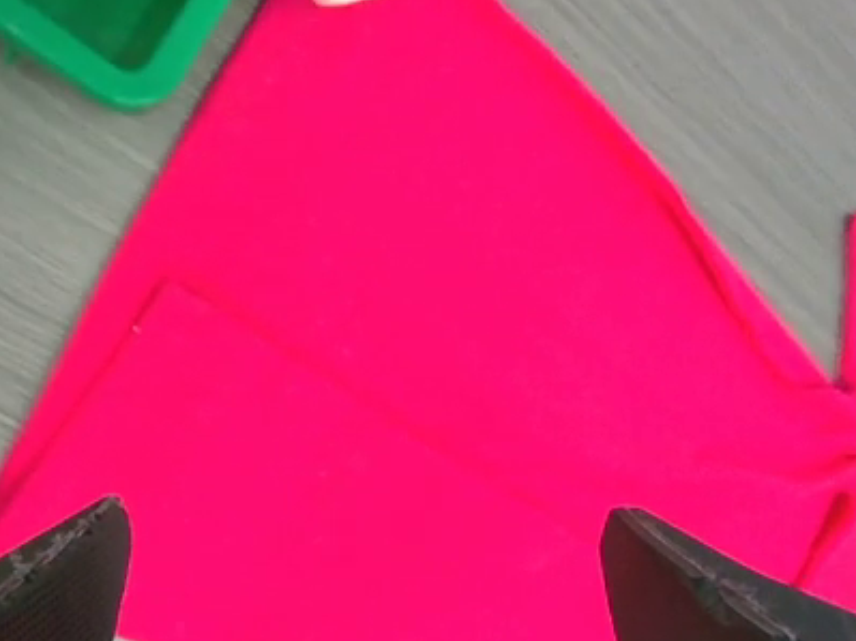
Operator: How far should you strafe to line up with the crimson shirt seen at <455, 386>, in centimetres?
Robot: Should be 3.5 centimetres right.
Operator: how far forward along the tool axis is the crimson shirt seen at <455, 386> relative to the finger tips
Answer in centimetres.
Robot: 18.1 centimetres ahead.
